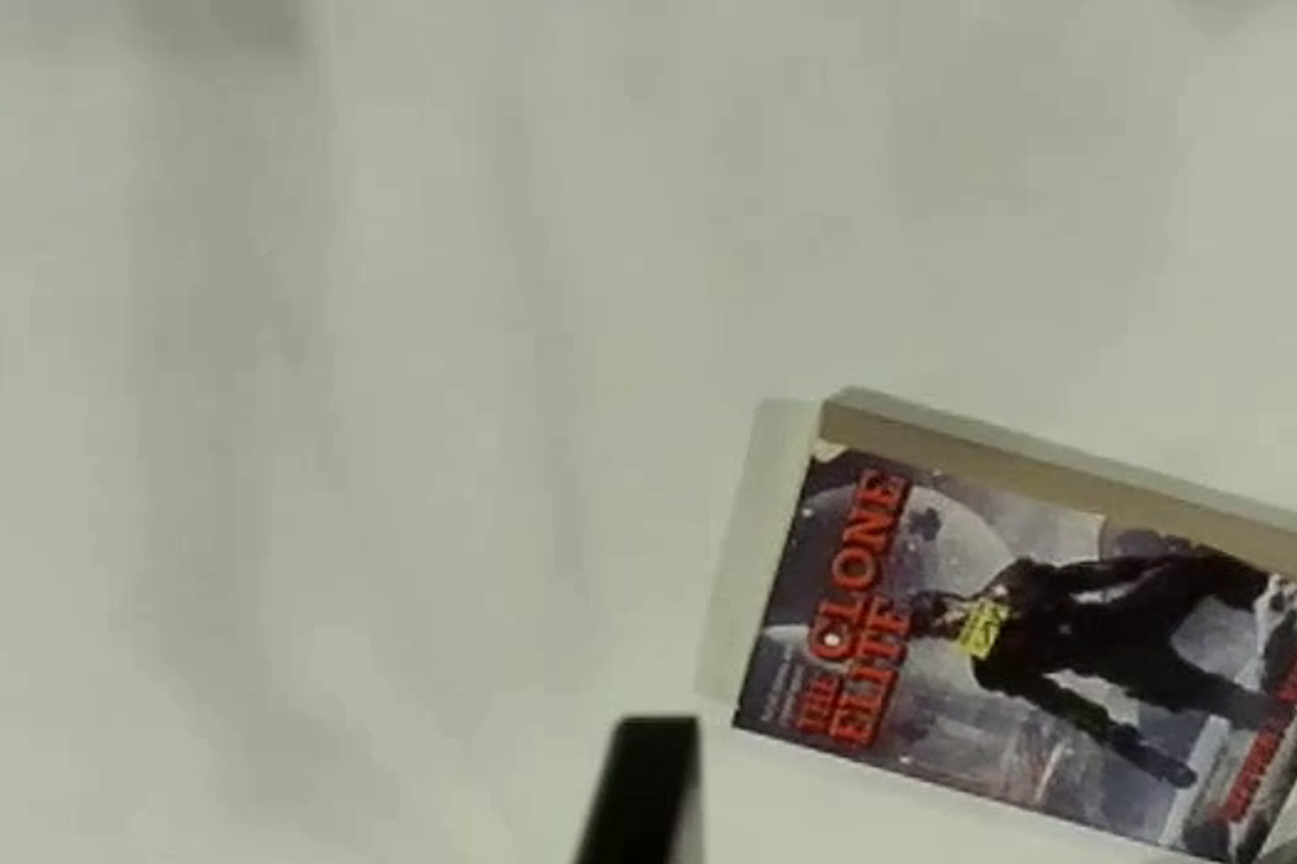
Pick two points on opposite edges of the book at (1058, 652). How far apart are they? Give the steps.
True size ≈ 10.6 cm
Endpoints: (1015, 803), (1112, 465)
Size in pixels = sqrt((1112 - 1015)^2 + (803 - 465)^2) = 352 px
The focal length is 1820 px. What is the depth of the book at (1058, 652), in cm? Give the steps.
Depth = focal length * true size / size in pixels = 1820 * 10.6 / 352 = 54.8 cm
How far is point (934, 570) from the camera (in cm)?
51.8
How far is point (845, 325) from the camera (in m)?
0.526
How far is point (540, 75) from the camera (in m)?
0.504
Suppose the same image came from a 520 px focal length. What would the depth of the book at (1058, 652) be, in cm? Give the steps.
Depth = focal length * true size / size in pixels = 520 * 10.6 / 352 = 15.7 cm
